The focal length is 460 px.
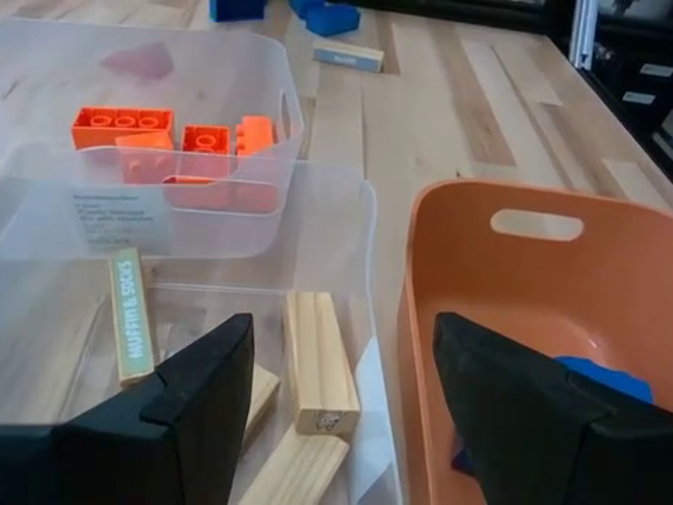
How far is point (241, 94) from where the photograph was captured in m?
0.342

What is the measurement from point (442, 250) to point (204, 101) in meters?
0.224

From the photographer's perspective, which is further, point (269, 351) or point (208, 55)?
point (208, 55)

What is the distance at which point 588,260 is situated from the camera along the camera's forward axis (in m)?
0.245

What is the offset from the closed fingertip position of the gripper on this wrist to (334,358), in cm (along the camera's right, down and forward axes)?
(-0.3, 2.7, 9.2)

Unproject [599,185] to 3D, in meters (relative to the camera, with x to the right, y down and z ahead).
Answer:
(0.218, -0.055, 0.395)

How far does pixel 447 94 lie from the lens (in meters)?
0.479

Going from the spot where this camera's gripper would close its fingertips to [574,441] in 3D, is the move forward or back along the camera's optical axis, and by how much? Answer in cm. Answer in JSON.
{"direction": "back", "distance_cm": 4.8}

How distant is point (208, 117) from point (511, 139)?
0.272 metres

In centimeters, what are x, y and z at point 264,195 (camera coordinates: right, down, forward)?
(-3.6, -2.7, 21.9)

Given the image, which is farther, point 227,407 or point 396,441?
point 396,441

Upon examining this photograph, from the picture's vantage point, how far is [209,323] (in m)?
0.231

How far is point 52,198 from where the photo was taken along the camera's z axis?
20.3 centimetres

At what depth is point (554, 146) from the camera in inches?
17.03

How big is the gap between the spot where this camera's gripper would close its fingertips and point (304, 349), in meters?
0.099

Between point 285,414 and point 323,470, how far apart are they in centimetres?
3.3

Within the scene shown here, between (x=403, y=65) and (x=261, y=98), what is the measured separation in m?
0.239

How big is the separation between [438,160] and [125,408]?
1.164 ft

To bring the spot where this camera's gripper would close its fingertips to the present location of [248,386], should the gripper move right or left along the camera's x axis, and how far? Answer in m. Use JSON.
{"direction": "left", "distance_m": 0.020}

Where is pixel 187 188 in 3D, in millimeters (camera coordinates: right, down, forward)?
(-71, -30, 210)

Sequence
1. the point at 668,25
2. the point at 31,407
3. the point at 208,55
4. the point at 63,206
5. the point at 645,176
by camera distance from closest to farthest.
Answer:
1. the point at 31,407
2. the point at 63,206
3. the point at 208,55
4. the point at 645,176
5. the point at 668,25

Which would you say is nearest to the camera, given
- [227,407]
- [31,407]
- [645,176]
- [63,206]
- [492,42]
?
[227,407]

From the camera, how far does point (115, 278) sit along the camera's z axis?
0.205m

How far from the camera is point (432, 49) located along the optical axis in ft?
1.846

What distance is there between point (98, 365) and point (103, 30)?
0.220 m

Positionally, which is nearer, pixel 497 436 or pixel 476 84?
pixel 497 436

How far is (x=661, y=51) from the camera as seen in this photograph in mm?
680
